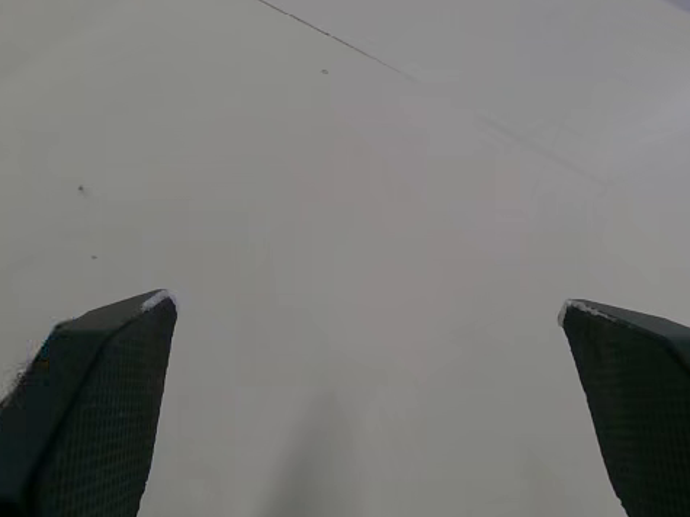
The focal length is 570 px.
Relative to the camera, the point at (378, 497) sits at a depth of 5.9 inches.
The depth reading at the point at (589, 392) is 3.7 inches.
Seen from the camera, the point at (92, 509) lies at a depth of 2.5 inches.
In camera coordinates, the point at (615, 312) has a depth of 3.6 inches.
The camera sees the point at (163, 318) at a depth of 3.7 inches.
